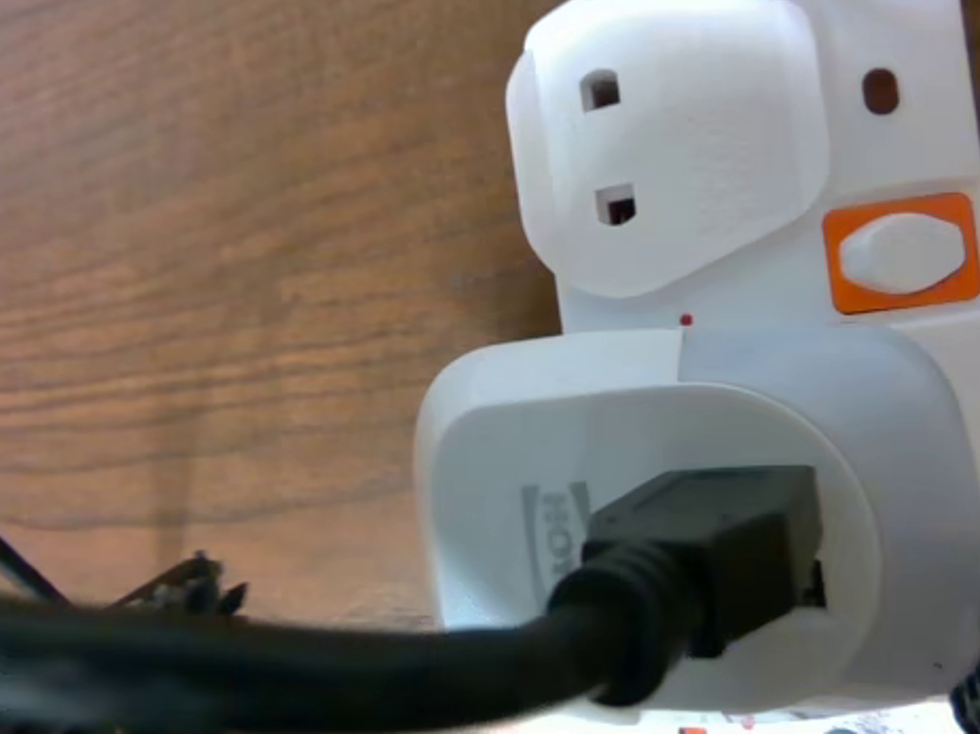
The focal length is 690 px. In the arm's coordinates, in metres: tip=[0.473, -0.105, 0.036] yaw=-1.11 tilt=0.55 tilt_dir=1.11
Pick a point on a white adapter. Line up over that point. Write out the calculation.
White adapter: pixel (752, 176)
Spot straight below the gripper: (544, 602)
Gap right in the picture ≈ 0.026 m
Gap up in the picture ≈ 0.061 m
Picture right, in the arm's axes = (cos(yaw), sin(yaw)) = (cos(-1.11), sin(-1.11)) = (0.445, -0.896)
Picture up, in the arm's axes = (-sin(yaw), cos(yaw)) = (0.896, 0.445)
Move = gap right × picture right + gap up × picture up = 0.026 × (0.445, -0.896) + 0.061 × (0.896, 0.445) = (0.066, 0.004) m
New position = tip + move = (0.473, -0.105) + (0.066, 0.004) = (0.539, -0.101) m
Distance to move = √(0.066² + 0.004²) = 0.066 m
Lined up already (within 0.02 m)? 0.066 ≥ 0.02, so no
